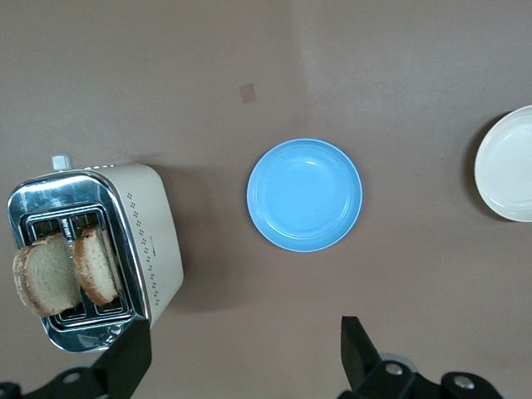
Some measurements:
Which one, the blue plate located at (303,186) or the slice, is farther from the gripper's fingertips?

the blue plate

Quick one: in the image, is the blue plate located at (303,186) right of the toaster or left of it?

right

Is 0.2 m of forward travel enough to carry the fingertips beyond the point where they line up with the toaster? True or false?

false

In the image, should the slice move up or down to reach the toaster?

up

